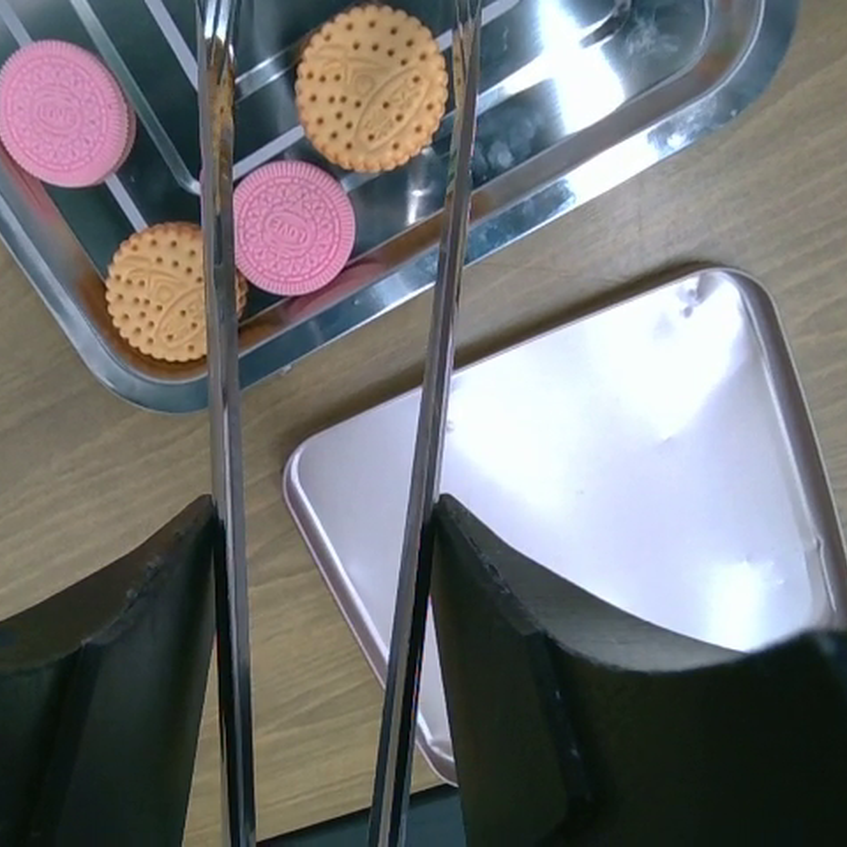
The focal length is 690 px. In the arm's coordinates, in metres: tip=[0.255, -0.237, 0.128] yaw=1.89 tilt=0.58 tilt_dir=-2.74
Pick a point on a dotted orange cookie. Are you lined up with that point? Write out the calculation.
Dotted orange cookie: pixel (371, 87)
Where the gripper would land: (345, 383)
Gap right in the picture ≈ 0.010 m
Gap up in the picture ≈ 0.100 m
Picture right, in the arm's axes = (cos(yaw), sin(yaw)) = (cos(1.89), sin(1.89)) = (-0.314, 0.949)
Picture up, in the arm's axes = (-sin(yaw), cos(yaw)) = (-0.949, -0.314)
Move = gap right · picture right + gap up · picture up = 0.010 · (-0.314, 0.949) + 0.100 · (-0.949, -0.314) = (-0.098, -0.022) m
Target = tip + move = (0.255, -0.237) + (-0.098, -0.022) = (0.157, -0.259) m
Distance to move = √((-0.098)² + (-0.022)²) = 0.100 m
Lined up (within 0.02 m)? 0.100 ≥ 0.02, so no
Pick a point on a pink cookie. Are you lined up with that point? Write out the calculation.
Pink cookie: pixel (293, 212)
Where the gripper would land: (345, 383)
Gap right in the picture ≈ -0.016 m
Gap up in the picture ≈ 0.062 m
Picture right, in the arm's axes = (cos(yaw), sin(yaw)) = (cos(1.89), sin(1.89)) = (-0.314, 0.949)
Picture up, in the arm's axes = (-sin(yaw), cos(yaw)) = (-0.949, -0.314)
Move = gap right · picture right + gap up · picture up = -0.016 · (-0.314, 0.949) + 0.062 · (-0.949, -0.314) = (-0.054, -0.035) m
Target = tip + move = (0.255, -0.237) + (-0.054, -0.035) = (0.201, -0.272) m
Distance to move = √((-0.054)² + (-0.035)²) = 0.064 m
Lined up (within 0.02 m)? 0.064 ≥ 0.02, so no
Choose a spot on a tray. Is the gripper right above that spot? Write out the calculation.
Tray: pixel (634, 445)
Where the gripper would land: (345, 383)
Gap right in the picture ≈ 0.110 m
Gap up in the picture ≈ -0.024 m
Picture right, in the arm's axes = (cos(yaw), sin(yaw)) = (cos(1.89), sin(1.89)) = (-0.314, 0.949)
Picture up, in the arm's axes = (-sin(yaw), cos(yaw)) = (-0.949, -0.314)
Move = gap right · picture right + gap up · picture up = 0.110 · (-0.314, 0.949) + (-0.024) · (-0.949, -0.314) = (-0.012, 0.112) m
Target = tip + move = (0.255, -0.237) + (-0.012, 0.112) = (0.243, -0.125) m
Distance to move = √((-0.012)² + 0.112²) = 0.113 m
Lined up (within 0.02 m)? 0.113 ≥ 0.02, so no
